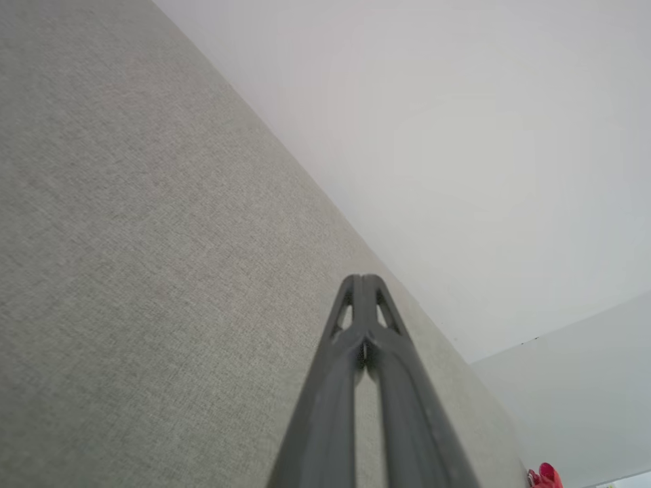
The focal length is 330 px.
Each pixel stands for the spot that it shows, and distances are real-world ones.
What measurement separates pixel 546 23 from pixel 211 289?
1.867 feet

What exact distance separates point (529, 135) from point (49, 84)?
0.603m

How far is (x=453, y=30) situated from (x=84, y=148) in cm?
50.1

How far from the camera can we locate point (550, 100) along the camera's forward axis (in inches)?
19.40

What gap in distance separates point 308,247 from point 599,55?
0.510 metres

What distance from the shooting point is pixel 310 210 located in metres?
0.392

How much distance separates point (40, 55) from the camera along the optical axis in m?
0.230

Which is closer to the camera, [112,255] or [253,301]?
[112,255]

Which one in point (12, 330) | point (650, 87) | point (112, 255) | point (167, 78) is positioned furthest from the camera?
point (650, 87)

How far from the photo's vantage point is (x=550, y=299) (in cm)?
66.2

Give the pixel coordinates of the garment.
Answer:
[545, 477]

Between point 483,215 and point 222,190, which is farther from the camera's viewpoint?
point 483,215

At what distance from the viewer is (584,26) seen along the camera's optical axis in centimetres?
42.4

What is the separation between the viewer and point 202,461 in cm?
16.6

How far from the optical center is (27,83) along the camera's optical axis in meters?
0.211

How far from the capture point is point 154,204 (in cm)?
22.7

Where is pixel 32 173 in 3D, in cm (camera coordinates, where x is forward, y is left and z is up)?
(18.2, 14.9, 3.6)

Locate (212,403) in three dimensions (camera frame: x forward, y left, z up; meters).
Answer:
(0.184, 0.062, -0.088)
